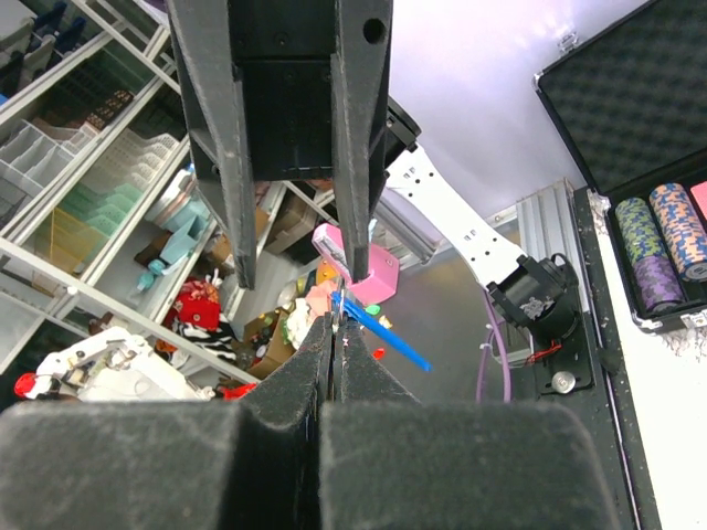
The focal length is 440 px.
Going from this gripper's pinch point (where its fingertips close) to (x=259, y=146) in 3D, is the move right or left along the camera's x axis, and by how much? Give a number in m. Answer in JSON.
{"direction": "left", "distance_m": 0.035}

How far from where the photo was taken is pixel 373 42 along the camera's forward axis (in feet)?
0.48

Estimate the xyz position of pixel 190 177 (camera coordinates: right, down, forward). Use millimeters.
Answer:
(-857, -466, 2233)

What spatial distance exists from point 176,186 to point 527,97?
6.329ft

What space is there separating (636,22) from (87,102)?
2.37 metres

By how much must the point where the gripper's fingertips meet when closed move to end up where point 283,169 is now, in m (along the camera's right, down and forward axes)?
(-0.026, -0.063, 0.044)

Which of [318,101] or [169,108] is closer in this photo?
[318,101]

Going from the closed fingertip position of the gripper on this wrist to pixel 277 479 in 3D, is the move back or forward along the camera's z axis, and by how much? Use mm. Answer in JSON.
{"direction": "back", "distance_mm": 97}

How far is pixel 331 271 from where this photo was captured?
243.8 centimetres

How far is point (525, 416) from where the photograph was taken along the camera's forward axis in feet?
0.11

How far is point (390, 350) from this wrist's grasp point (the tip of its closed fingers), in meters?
0.70

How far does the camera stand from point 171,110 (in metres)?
2.47

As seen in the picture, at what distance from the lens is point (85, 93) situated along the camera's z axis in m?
2.13

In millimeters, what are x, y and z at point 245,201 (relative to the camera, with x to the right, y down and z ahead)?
(-33, -20, 130)

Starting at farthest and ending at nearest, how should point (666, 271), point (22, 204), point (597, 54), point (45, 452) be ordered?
point (22, 204)
point (597, 54)
point (666, 271)
point (45, 452)

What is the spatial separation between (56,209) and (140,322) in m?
0.58

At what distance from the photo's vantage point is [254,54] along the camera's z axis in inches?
6.36

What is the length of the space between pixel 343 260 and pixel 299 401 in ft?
2.69

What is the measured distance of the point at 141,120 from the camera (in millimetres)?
2320

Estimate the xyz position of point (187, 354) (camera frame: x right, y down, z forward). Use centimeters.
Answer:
(-79.2, 41.0, 202.2)

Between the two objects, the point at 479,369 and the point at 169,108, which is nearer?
the point at 479,369

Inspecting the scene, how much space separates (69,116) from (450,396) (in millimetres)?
2246

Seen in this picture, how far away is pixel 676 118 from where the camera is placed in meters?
0.55

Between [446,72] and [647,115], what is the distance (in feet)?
0.92

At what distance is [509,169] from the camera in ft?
2.52

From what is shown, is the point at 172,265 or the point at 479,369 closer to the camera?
the point at 479,369

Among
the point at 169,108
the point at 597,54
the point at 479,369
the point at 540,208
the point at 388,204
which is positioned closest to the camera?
the point at 597,54
